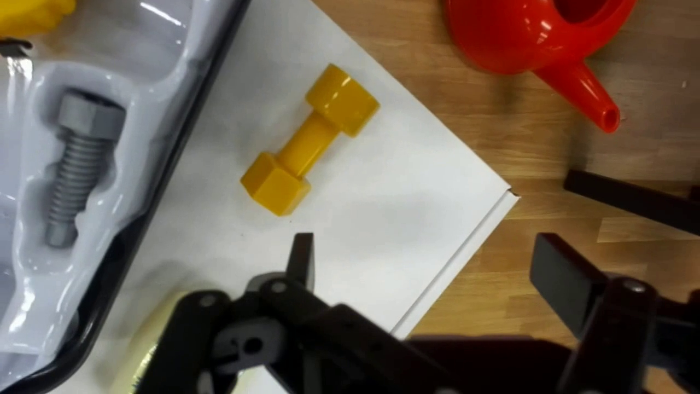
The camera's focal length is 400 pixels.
the dumbbell seen at x=307, y=143/the point at x=445, y=347 farther from lens: dumbbell seen at x=307, y=143
estimated depth of the container seen at x=151, y=329 (cm): 18.2
real distance the point at x=168, y=191 to the container seen at x=151, y=329 (cm): 6.3
the point at x=355, y=319 ↔ the dumbbell seen at x=307, y=143 distance (cm): 10.1
the point at x=355, y=319 distance from viewpoint (cm): 9.4
camera-to-point at x=652, y=209 distance (cm): 29.2
the point at x=229, y=345 distance from viewpoint (cm): 10.8
